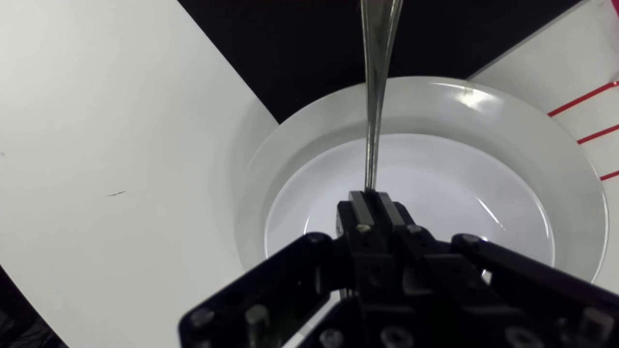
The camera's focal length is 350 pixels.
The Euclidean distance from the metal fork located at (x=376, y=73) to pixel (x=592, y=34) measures 12.4 cm.
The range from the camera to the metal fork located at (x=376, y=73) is 16.0 cm.
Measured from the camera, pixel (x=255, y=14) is 21.3 cm away.
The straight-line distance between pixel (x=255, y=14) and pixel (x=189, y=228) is 18.1 cm.
